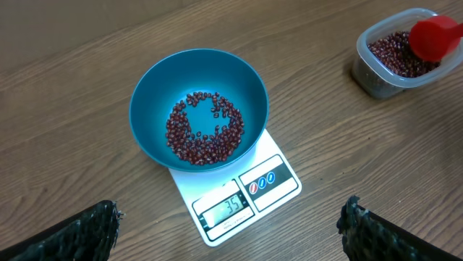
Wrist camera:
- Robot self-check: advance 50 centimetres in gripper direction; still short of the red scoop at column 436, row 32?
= No.
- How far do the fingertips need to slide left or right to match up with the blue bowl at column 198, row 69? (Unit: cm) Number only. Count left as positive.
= 4.8
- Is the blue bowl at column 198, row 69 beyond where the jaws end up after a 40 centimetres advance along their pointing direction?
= No.
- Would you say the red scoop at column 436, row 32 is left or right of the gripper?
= right
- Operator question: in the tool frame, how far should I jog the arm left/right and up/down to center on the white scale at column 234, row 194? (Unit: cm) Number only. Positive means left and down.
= (-0.3, 14.6)
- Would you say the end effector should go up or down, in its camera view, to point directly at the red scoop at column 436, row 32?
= up
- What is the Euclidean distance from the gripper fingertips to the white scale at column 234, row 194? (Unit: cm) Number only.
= 23.1
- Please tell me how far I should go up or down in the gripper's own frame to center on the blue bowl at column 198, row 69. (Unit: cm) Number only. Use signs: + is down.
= -0.2
